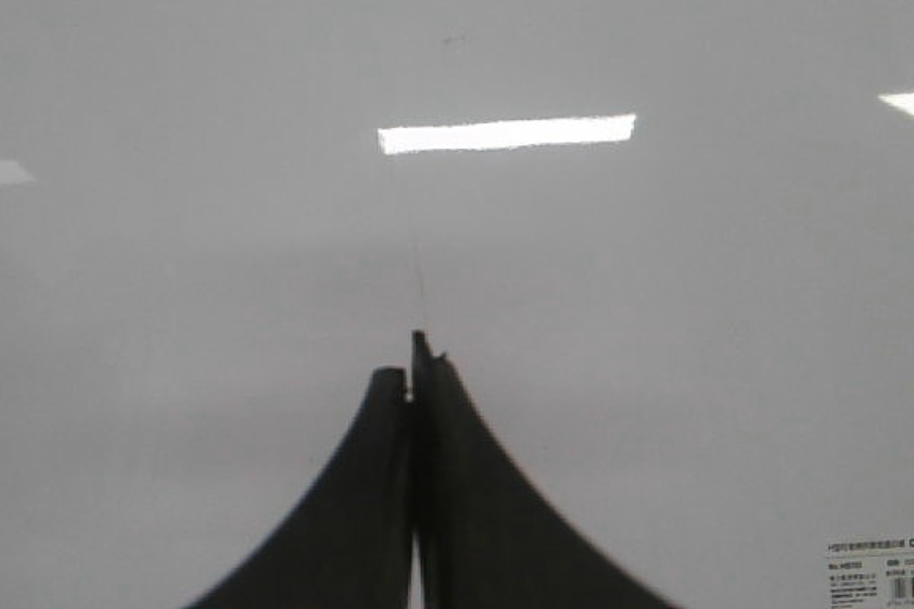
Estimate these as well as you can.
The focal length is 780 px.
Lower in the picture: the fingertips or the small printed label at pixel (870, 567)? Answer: The small printed label at pixel (870, 567).
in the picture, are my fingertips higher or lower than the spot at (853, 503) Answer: Higher.
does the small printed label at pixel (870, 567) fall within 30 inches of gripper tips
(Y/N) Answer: Y.
